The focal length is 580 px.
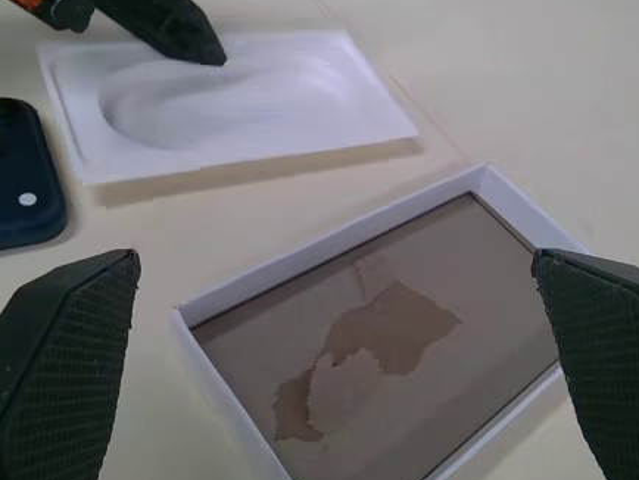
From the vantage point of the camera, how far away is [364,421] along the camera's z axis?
0.190m

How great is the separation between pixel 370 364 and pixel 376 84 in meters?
0.174

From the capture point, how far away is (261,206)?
0.241 m

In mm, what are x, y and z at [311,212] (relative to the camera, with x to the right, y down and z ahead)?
(-4, -12, 246)

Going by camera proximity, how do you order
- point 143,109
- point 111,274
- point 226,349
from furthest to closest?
point 143,109 > point 226,349 > point 111,274

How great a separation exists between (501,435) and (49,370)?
0.556 ft

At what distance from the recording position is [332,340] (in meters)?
0.207

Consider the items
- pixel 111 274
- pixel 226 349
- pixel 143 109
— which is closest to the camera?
pixel 111 274

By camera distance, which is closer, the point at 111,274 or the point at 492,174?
the point at 111,274

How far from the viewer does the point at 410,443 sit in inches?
7.41

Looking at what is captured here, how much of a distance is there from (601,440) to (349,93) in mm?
253

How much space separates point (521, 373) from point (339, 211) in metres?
0.096

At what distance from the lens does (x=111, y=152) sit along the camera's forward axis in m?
0.239

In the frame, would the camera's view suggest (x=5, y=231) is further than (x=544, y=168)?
No

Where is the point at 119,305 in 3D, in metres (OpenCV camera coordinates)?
(-0.031, 0.010, 0.088)

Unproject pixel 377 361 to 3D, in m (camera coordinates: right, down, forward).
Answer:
(0.020, 0.043, 0.206)

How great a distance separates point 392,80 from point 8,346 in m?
0.295

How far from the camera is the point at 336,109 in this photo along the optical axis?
0.298 meters

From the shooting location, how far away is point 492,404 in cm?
20.6

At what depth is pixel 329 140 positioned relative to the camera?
0.280 metres

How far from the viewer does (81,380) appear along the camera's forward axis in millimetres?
73

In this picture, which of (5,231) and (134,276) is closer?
(134,276)

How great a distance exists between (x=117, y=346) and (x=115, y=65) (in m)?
0.225
